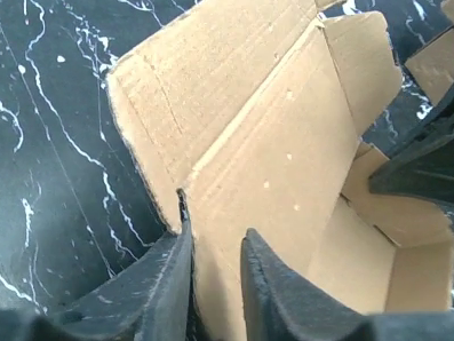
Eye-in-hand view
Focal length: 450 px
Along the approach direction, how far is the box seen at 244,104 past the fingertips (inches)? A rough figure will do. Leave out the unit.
3

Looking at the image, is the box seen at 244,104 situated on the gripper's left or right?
right

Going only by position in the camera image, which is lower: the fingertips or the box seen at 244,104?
the fingertips

